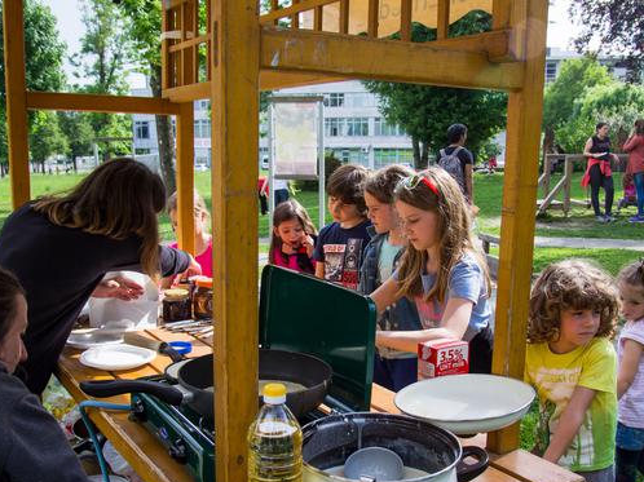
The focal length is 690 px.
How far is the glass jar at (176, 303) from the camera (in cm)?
350.2
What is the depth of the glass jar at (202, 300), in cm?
352.3
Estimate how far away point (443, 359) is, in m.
1.896
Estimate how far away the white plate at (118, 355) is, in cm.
273.2
